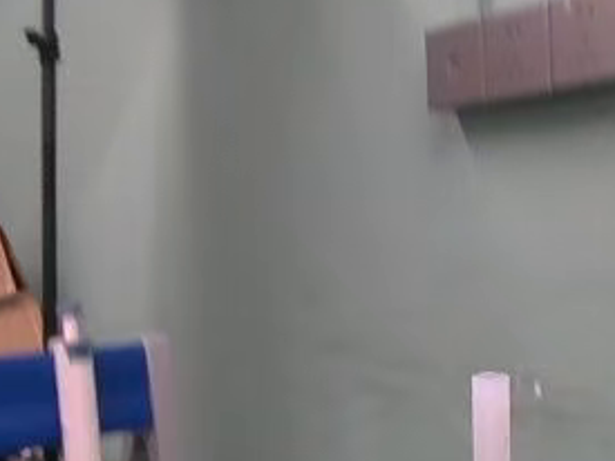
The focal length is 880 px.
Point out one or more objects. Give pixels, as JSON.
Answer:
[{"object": "rod", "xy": [488, 439]}]

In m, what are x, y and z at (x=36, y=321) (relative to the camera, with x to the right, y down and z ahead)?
(-0.517, 0.174, 1.807)

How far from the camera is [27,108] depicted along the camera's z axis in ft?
7.147

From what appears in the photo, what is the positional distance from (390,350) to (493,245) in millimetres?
217

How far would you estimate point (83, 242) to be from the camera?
6.161ft

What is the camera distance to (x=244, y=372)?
1.349 m

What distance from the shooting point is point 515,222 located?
881 millimetres

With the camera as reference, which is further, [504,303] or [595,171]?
[504,303]

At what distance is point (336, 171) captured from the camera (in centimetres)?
114.0

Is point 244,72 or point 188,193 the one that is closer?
point 244,72

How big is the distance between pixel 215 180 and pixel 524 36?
69.6 centimetres

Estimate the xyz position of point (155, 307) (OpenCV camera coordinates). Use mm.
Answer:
(-259, 134, 1599)

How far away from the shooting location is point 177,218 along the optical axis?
1523 millimetres

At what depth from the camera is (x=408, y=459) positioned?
103.6 centimetres

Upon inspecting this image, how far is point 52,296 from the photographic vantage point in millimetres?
1139

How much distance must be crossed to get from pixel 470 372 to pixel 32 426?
18.09 inches

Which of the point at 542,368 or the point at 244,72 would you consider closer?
the point at 542,368

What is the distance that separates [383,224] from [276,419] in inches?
14.76
